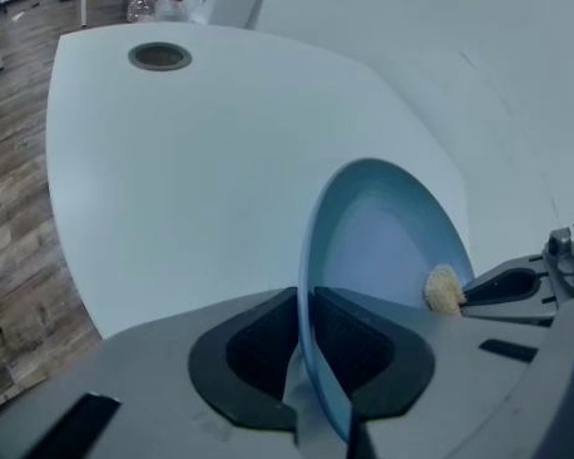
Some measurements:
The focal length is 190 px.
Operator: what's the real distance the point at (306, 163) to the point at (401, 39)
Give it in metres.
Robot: 0.85
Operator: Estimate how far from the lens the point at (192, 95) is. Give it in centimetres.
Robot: 13
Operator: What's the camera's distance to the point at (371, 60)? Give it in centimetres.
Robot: 56
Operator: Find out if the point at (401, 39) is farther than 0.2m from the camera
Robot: Yep.
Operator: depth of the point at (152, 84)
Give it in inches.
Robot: 5
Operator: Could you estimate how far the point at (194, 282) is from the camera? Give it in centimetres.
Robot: 9
